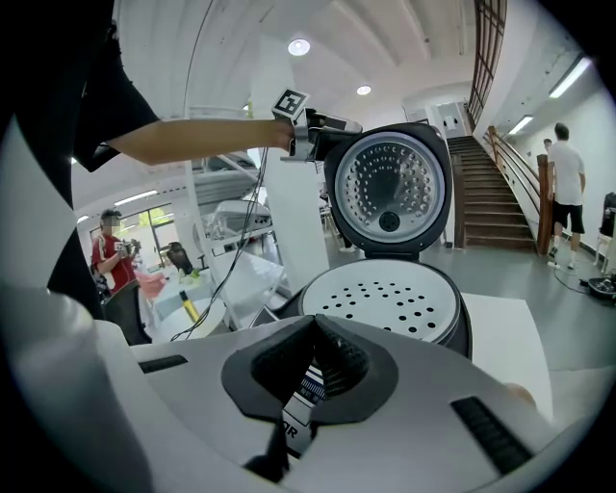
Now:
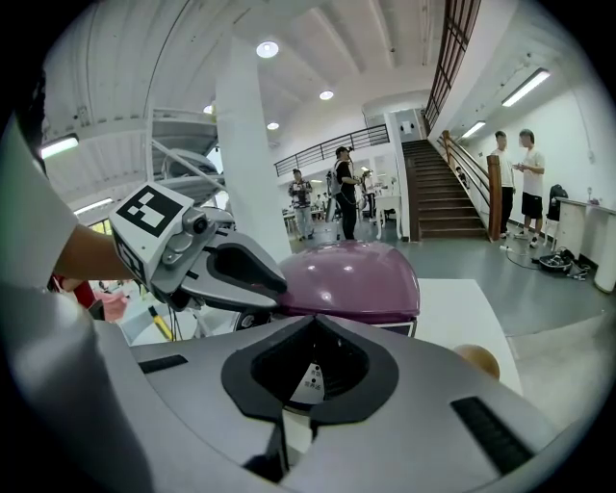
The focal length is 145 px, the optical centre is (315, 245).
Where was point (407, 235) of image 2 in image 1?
[451, 240]
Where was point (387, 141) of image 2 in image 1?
hidden
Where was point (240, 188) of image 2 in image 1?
[277, 185]
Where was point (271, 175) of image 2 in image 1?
[310, 173]
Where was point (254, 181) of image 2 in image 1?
[291, 177]
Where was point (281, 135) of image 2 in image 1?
hidden
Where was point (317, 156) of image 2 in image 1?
hidden
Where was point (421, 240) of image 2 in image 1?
[465, 247]
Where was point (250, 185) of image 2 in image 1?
[287, 180]
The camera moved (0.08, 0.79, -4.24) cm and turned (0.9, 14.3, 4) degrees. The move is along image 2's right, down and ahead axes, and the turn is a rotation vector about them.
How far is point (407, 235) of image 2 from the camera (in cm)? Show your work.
Same point in image 1: (451, 240)
Lens distortion: too large to triangulate
Estimated depth ≈ 213.9 cm
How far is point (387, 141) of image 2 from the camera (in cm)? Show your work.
Same point in image 1: hidden, so can't triangulate
Estimated depth ≈ 484.6 cm
